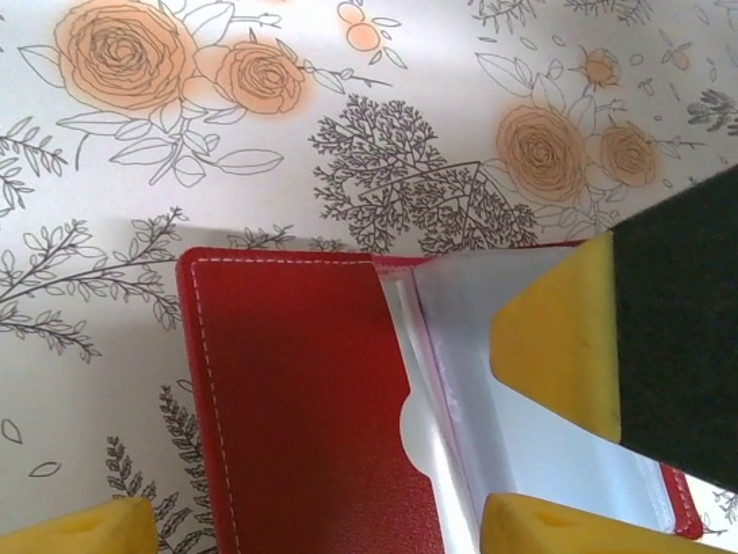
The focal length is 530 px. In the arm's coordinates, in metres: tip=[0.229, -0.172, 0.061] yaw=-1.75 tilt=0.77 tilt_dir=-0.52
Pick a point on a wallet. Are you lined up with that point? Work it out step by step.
Wallet: pixel (360, 427)
Spot straight below the gripper: (285, 509)
Gap right in the picture: about 0.021 m
Gap up in the picture: about 0.018 m
Picture right, in the arm's axes = (cos(yaw), sin(yaw)) = (cos(-1.75), sin(-1.75)) = (-0.178, -0.984)
Picture up, in the arm's axes = (-sin(yaw), cos(yaw)) = (0.984, -0.178)
Move = gap right * picture right + gap up * picture up = 0.021 * (-0.178, -0.984) + 0.018 * (0.984, -0.178) = (0.014, -0.024) m
Target = tip + move = (0.229, -0.172) + (0.014, -0.024) = (0.243, -0.196) m
Length of the move = sqrt(0.014^2 + (-0.024)^2) = 0.028 m
Lined up (within 0.02 m)? 0.028 >= 0.02, so no
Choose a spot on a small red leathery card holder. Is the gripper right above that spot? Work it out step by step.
Small red leathery card holder: pixel (333, 547)
Spot straight below the gripper: (285, 509)
Gap right in the picture: about 0.013 m
Gap up in the picture: about -0.009 m
Picture right, in the arm's axes = (cos(yaw), sin(yaw)) = (cos(-1.75), sin(-1.75)) = (-0.178, -0.984)
Picture up, in the arm's axes = (-sin(yaw), cos(yaw)) = (0.984, -0.178)
Move = gap right * picture right + gap up * picture up = 0.013 * (-0.178, -0.984) + (-0.009) * (0.984, -0.178) = (-0.011, -0.011) m
Target = tip + move = (0.229, -0.172) + (-0.011, -0.011) = (0.218, -0.183) m
Length of the move = sqrt((-0.011)^2 + (-0.011)^2) = 0.016 m
Lined up (within 0.02 m)? 0.016 < 0.02, so yes
